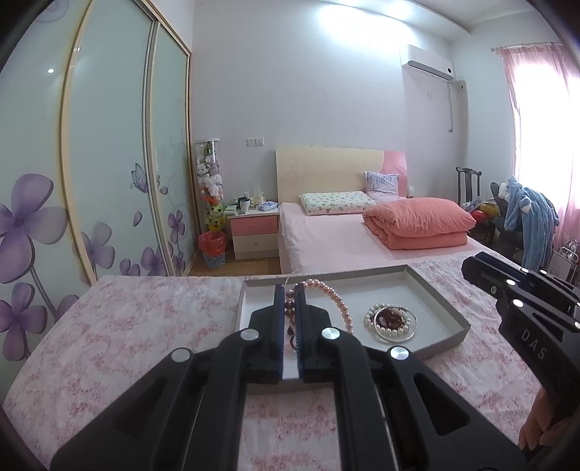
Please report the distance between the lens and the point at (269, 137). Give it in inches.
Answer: 83.1 in
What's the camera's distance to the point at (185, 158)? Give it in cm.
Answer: 193.0 cm
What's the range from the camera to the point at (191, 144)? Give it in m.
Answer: 2.015 m
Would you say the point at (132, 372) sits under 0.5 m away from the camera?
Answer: yes
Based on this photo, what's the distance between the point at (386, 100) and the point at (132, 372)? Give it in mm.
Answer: 2878 mm
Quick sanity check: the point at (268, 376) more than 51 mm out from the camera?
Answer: yes
